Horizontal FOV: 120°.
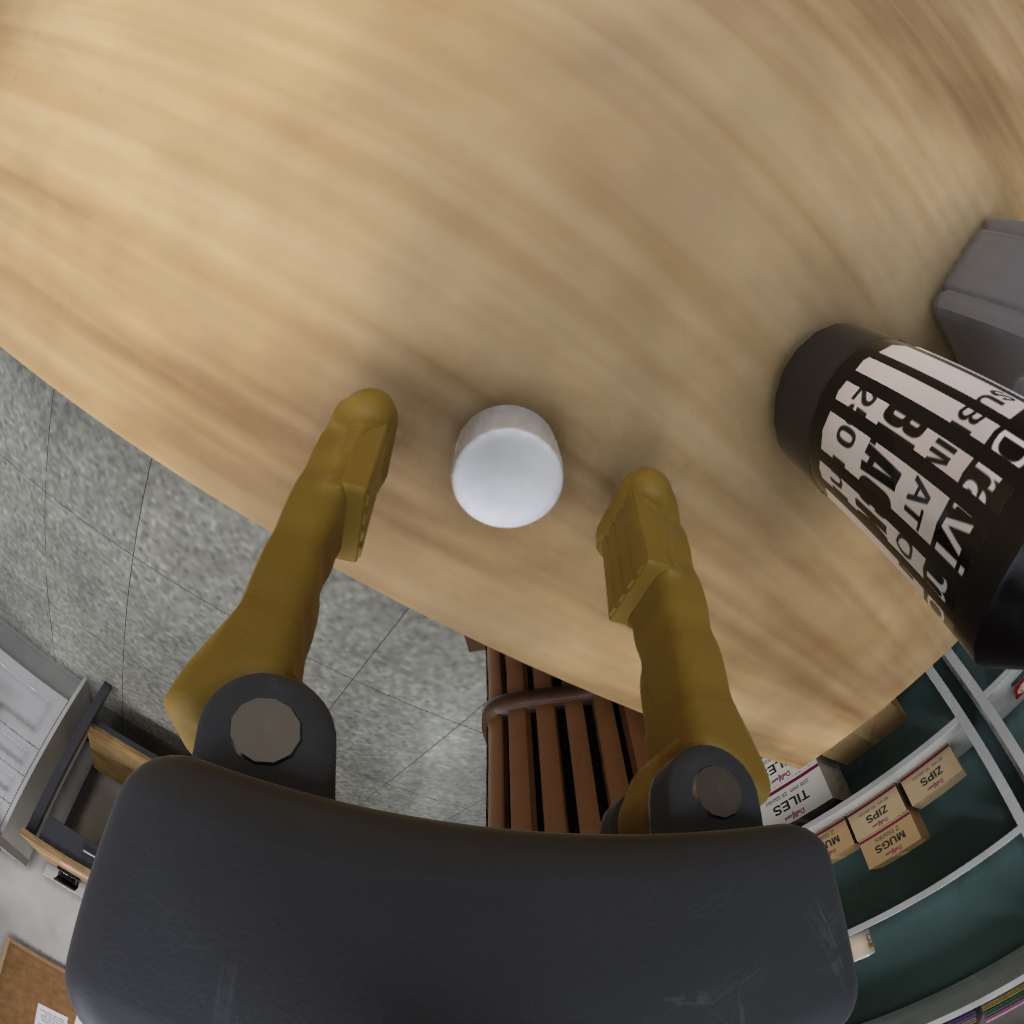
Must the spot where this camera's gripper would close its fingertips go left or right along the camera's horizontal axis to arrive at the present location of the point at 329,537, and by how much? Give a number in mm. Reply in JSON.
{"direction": "left", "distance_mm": 32}

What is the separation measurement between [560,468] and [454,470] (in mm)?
29

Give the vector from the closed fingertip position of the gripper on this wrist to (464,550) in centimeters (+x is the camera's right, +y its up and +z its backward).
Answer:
(-1.4, -2.4, -3.4)

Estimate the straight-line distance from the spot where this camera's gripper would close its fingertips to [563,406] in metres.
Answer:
0.028

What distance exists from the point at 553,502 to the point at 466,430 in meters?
0.033

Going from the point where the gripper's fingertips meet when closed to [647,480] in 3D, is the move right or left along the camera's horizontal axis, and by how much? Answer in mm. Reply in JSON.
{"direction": "right", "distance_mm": 39}

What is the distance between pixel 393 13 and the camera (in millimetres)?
79

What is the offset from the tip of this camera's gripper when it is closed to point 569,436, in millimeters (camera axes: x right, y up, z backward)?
(20, 13, -13)

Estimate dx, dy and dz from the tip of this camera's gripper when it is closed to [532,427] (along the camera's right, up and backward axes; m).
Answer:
(0.008, 0.012, 0.005)

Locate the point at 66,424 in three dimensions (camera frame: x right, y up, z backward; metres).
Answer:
(-1.235, 0.243, -0.936)

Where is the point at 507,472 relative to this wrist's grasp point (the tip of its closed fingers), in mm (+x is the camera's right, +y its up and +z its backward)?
(1, 0, 4)

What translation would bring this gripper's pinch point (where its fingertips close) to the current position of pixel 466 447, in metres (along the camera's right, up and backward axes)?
(-0.010, 0.007, 0.008)

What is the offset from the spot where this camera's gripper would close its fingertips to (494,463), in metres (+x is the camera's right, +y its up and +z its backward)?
(-0.003, 0.003, 0.005)

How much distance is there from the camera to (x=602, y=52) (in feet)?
0.289

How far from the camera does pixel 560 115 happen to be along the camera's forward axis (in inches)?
3.89

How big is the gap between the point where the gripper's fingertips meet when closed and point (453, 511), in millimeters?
32

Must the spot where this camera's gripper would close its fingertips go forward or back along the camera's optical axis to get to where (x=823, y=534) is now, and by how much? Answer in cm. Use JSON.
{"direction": "forward", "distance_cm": 3.5}

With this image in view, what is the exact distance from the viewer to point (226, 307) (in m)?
0.122

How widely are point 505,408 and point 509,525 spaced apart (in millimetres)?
34

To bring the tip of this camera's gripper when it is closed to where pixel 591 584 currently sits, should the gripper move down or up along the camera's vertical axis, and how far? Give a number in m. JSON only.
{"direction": "down", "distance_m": 0.037}
